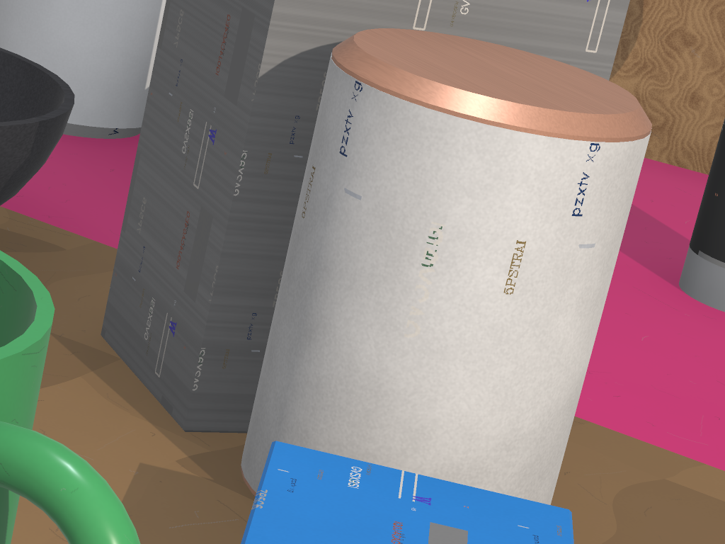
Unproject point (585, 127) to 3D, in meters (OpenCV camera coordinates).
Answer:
(0.047, -0.031, 0.439)

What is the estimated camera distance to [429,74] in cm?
44.4

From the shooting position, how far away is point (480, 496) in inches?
17.37

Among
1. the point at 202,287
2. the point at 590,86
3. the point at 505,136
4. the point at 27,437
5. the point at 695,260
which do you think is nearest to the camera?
the point at 27,437

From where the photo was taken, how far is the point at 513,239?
0.440 m

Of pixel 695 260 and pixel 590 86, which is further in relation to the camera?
pixel 695 260

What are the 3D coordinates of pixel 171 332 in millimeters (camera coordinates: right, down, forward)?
(-48, 15, 525)

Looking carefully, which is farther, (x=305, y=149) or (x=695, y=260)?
(x=695, y=260)

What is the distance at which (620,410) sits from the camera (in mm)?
606

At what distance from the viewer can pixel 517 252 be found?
0.442 metres

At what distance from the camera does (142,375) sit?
53.9 cm

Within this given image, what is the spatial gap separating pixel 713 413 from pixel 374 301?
20.6 cm

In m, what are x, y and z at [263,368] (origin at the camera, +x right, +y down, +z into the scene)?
(-0.023, 0.023, 0.483)

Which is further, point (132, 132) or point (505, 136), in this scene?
point (132, 132)

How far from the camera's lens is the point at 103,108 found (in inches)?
29.82

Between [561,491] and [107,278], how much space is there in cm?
16.1

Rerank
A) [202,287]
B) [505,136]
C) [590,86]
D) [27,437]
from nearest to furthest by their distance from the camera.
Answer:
1. [27,437]
2. [505,136]
3. [590,86]
4. [202,287]

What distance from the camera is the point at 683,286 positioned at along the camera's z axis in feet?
2.448

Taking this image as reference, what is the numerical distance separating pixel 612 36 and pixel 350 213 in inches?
4.50

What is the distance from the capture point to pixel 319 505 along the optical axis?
418mm

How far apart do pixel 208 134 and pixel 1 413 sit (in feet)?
0.632

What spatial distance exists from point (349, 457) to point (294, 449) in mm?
19

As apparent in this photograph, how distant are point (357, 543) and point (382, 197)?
79mm
